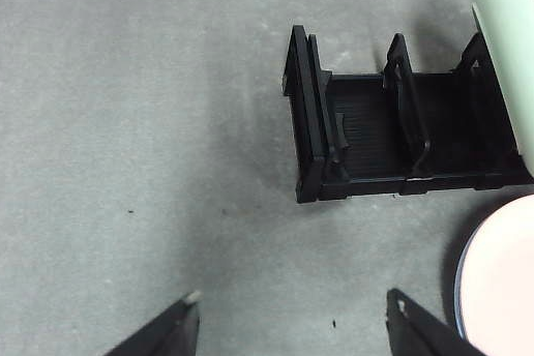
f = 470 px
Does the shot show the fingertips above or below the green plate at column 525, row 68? below
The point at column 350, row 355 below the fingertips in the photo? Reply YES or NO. YES
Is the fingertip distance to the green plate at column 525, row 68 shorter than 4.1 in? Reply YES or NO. NO
